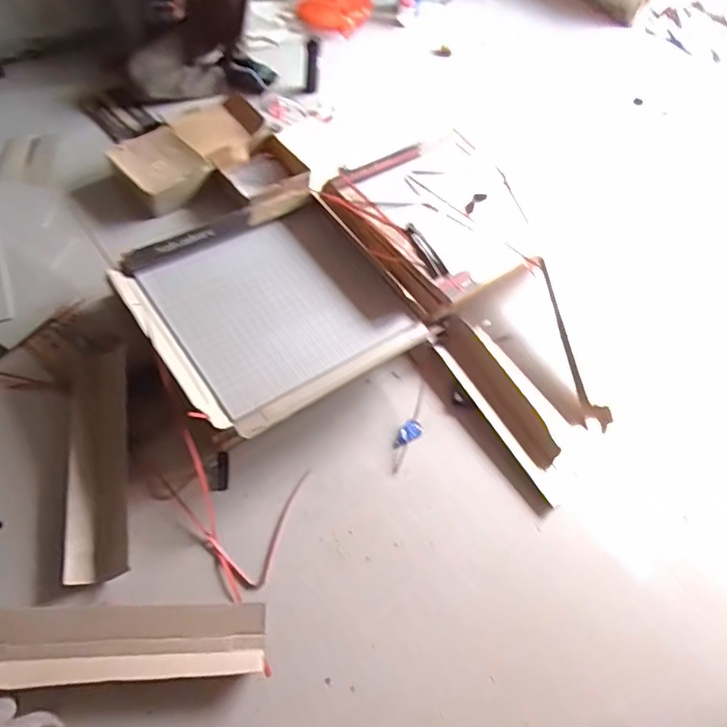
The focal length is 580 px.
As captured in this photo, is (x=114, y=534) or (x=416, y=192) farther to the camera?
(x=416, y=192)

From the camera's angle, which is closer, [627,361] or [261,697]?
[261,697]

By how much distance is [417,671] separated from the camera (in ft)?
4.144

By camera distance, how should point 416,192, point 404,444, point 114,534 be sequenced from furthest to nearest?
point 416,192, point 404,444, point 114,534

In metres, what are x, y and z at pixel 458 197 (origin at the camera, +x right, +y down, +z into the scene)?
(0.320, -0.557, 1.944)

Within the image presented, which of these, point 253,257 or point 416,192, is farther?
point 416,192

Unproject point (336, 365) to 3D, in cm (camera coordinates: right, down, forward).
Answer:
(-7.0, 0.5, 149.0)

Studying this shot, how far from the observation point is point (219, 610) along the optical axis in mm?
1256

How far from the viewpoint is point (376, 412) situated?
60.34 inches

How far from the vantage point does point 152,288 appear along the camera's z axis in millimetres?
1570

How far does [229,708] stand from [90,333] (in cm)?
94.4

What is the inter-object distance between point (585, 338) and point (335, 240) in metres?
0.822

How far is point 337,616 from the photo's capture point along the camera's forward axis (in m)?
1.266

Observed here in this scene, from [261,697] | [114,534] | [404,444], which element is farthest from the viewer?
[404,444]

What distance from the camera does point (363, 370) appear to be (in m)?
1.492

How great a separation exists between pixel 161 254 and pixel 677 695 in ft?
5.409

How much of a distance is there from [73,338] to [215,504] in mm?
581

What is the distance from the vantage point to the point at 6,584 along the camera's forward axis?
4.036 feet

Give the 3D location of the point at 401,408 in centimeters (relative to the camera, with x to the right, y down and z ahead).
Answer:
(10.1, 12.0, 154.7)

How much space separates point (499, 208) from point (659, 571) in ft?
3.743

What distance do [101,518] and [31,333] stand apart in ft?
1.775

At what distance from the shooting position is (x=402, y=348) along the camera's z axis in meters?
1.531

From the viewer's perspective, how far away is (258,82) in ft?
7.167
